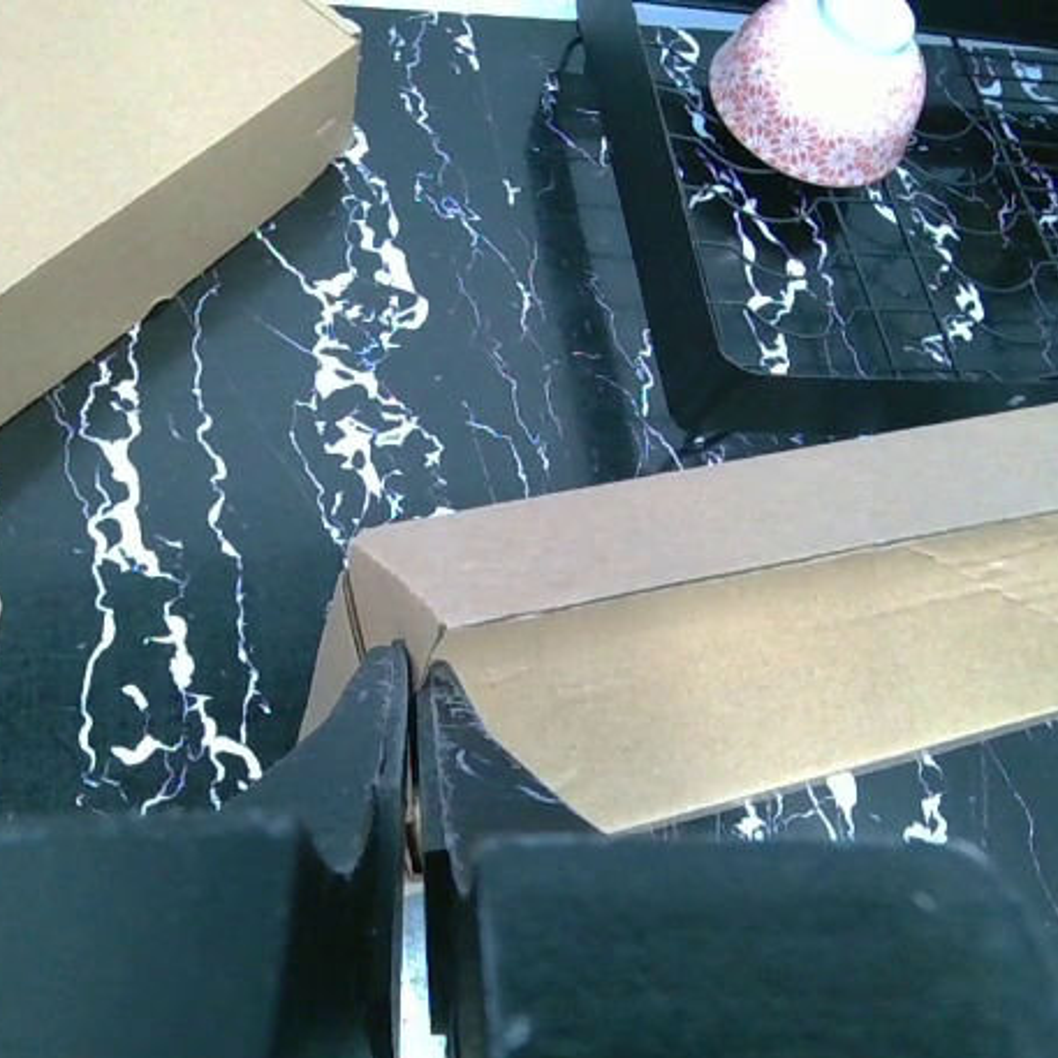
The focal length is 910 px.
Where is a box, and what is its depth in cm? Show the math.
Pixel: (899, 637)
Opposite edges: (720, 467), (779, 790)
Span in pixels = √((779 − 720)² + (790 − 467)²) = 328 px
Actual span ≈ 6.6 cm
Depth = focal length × actual span ÷ span in pixels = 910 × 6.6 ÷ 328 = 18.3 cm
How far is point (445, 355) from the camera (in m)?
0.419
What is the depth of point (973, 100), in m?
0.569
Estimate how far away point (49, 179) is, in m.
0.340
